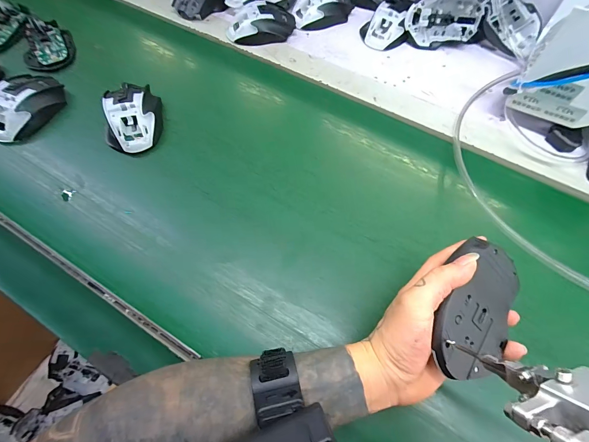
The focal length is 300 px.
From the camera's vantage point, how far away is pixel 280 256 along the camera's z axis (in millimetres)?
345

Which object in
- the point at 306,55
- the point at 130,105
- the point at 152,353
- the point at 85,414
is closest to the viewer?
the point at 85,414

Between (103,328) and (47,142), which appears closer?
(103,328)

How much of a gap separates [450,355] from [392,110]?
0.347 m

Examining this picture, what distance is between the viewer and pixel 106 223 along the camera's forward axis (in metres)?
0.353

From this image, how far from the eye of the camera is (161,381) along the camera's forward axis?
21.4cm

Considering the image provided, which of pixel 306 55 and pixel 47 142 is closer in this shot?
pixel 47 142

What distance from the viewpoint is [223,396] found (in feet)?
0.701

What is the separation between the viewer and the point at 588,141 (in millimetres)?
419

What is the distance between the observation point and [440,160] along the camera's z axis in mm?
416

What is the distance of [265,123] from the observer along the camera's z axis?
16.75 inches

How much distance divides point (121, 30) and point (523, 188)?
0.682 metres

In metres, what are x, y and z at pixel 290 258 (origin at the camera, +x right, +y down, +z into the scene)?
(-0.005, 0.044, 0.345)

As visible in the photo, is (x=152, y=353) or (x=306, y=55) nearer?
(x=152, y=353)

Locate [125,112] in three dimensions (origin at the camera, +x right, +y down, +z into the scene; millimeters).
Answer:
(-226, -144, 391)

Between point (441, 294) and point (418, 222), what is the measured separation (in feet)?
0.565

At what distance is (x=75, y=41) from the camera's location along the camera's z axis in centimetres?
50.0

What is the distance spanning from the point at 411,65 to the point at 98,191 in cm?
50.5

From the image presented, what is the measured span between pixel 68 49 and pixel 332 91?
44.4 cm

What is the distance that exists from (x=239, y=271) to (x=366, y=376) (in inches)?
6.68

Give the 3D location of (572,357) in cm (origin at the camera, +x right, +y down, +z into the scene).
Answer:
(28.8, 14.2, 31.2)

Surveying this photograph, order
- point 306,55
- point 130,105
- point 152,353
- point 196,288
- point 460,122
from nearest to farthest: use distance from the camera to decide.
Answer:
point 152,353 < point 196,288 < point 130,105 < point 460,122 < point 306,55

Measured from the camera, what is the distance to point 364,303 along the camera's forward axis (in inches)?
12.85
